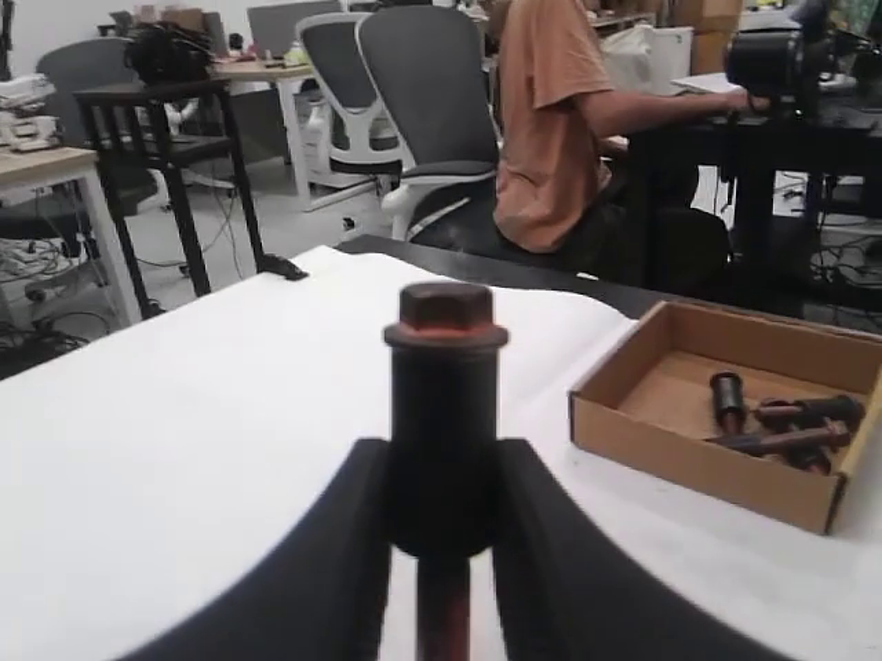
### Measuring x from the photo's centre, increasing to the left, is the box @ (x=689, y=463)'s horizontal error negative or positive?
Negative.

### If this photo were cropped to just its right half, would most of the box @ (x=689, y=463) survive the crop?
Yes.

